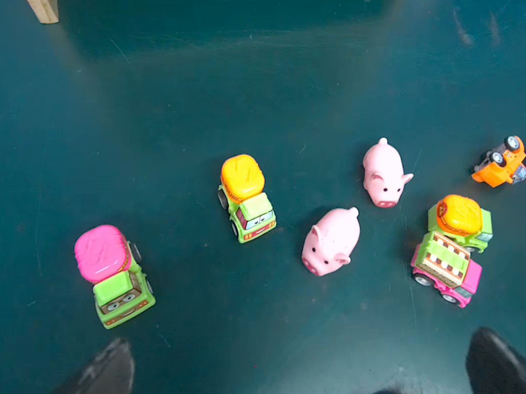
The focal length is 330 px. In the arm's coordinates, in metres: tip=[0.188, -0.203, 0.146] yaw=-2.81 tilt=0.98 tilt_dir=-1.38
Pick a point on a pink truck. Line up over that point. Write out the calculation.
Pink truck: pixel (447, 271)
Spot straight below the gripper: (250, 353)
Offset right in the picture ≈ 0.129 m
Offset up in the picture ≈ 0.045 m
Picture right, in the arm's axes = (cos(yaw), sin(yaw)) = (cos(-2.81), sin(-2.81)) = (-0.946, -0.326)
Picture up, in the arm's axes = (-sin(yaw), cos(yaw)) = (0.326, -0.946)
Move = offset right × picture right + offset up × picture up = 0.129 × (-0.946, -0.326) + 0.045 × (0.326, -0.946) = (-0.107, -0.085) m
Goal = tip + move = (0.188, -0.203) + (-0.107, -0.085) = (0.081, -0.288) m
Length of the move = √((-0.107)² + (-0.085)²) = 0.137 m
Lined up before the move (within 0.02 m)? 0.137 ≥ 0.02, so no
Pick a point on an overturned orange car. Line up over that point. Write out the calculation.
Overturned orange car: pixel (501, 163)
Spot straight below the gripper: (250, 353)
Offset right in the picture ≈ 0.210 m
Offset up in the picture ≈ 0.135 m
Picture right, in the arm's axes = (cos(yaw), sin(yaw)) = (cos(-2.81), sin(-2.81)) = (-0.946, -0.326)
Picture up, in the arm's axes = (-sin(yaw), cos(yaw)) = (0.326, -0.946)
Move = offset right × picture right + offset up × picture up = 0.210 × (-0.946, -0.326) + 0.135 × (0.326, -0.946) = (-0.155, -0.196) m
Goal = tip + move = (0.188, -0.203) + (-0.155, -0.196) = (0.033, -0.399) m
Length of the move = √((-0.155)² + (-0.196)²) = 0.250 m
Lined up before the move (within 0.02 m)? 0.250 ≥ 0.02, so no
